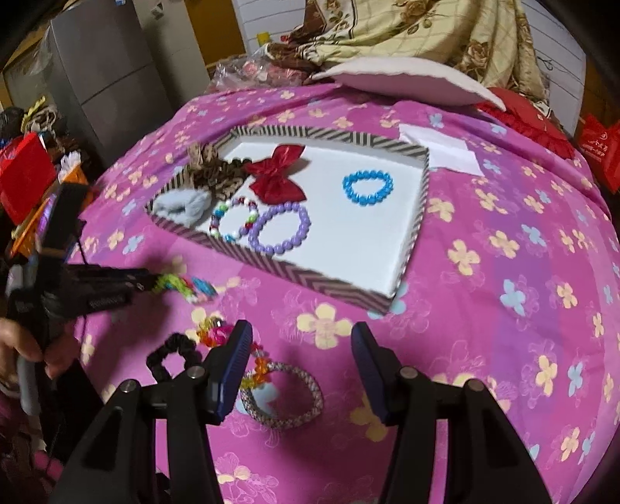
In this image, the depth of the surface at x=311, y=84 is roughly 72.9 cm.
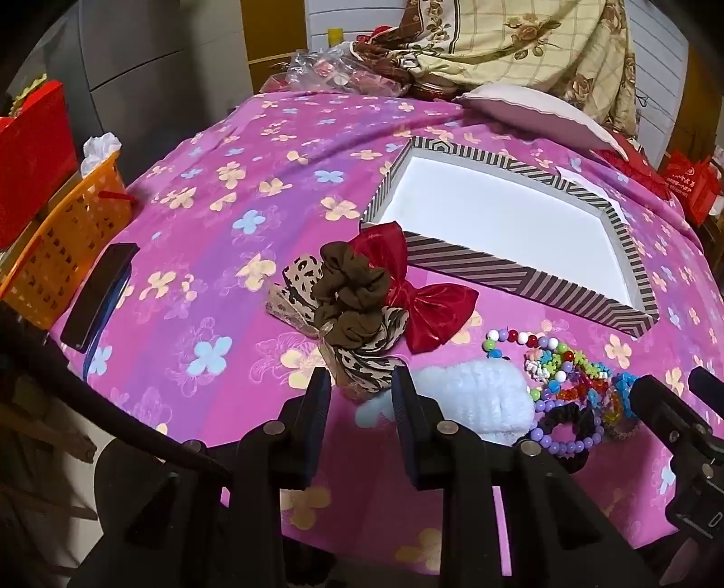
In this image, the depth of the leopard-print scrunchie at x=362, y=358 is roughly 18.5 cm.
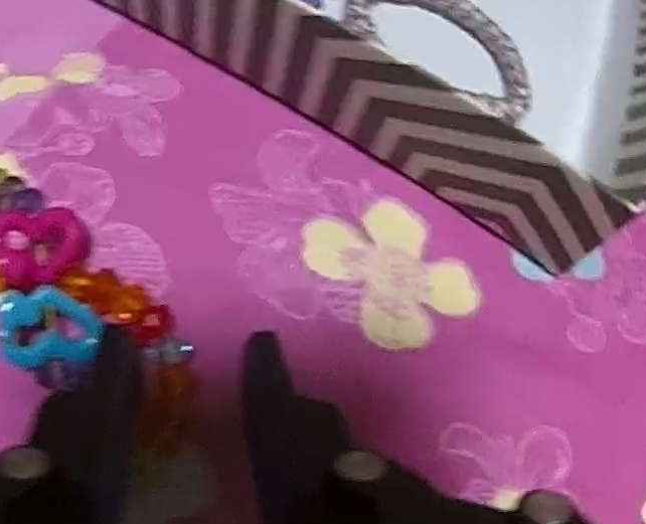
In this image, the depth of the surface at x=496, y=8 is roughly 20.4 cm.
